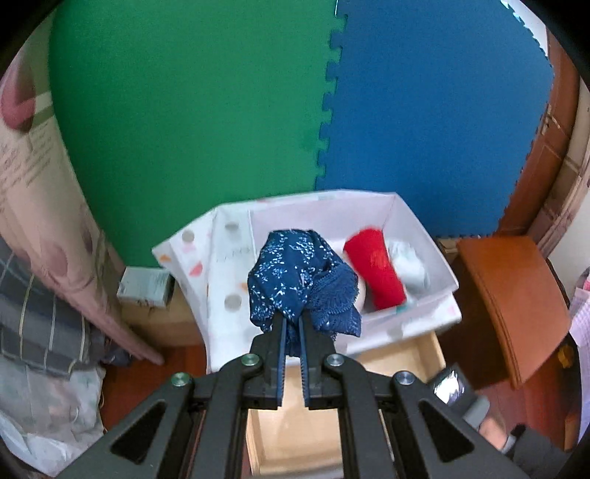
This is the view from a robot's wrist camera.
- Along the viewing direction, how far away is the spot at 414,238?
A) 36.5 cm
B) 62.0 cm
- A
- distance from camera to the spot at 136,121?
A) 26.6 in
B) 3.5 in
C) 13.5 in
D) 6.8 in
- C
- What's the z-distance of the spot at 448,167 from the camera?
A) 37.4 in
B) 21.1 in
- B
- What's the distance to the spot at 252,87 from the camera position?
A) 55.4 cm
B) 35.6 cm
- B
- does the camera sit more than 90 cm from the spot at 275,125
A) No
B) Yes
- A
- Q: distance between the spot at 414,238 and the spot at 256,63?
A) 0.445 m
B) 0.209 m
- A
